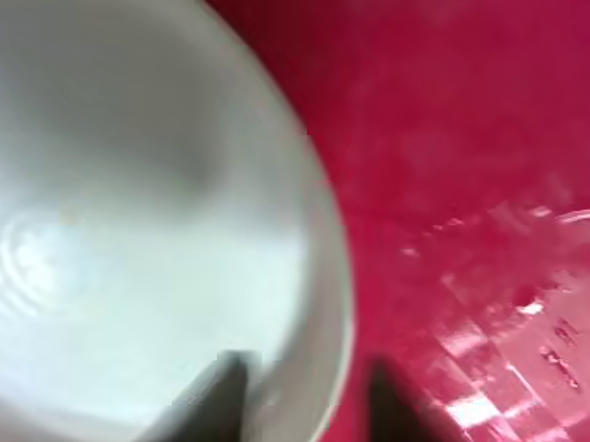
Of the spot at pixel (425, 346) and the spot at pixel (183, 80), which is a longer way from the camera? the spot at pixel (425, 346)
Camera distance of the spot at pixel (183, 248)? 119 mm
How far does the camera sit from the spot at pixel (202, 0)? 107 mm
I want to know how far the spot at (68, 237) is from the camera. 123 mm
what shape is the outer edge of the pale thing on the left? Curved, like a circle
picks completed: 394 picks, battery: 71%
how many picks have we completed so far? We've completed 394 picks so far.
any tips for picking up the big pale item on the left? Pinch it gently by the rim and keep it level as you lift.
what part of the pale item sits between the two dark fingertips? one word Rim
